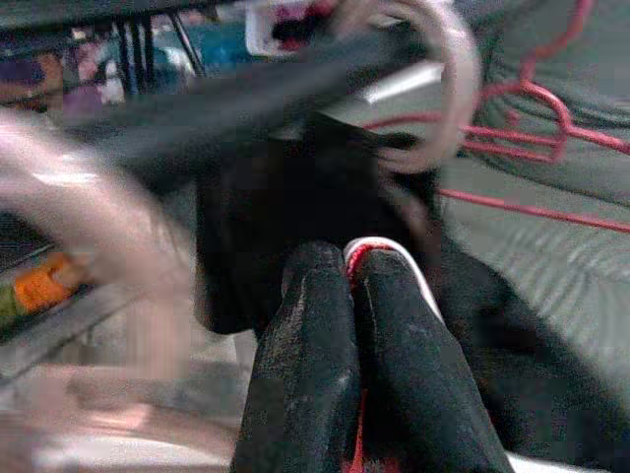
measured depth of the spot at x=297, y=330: 0.062 m
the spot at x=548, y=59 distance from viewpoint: 0.893 m
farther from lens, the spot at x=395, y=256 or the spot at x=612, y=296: the spot at x=612, y=296
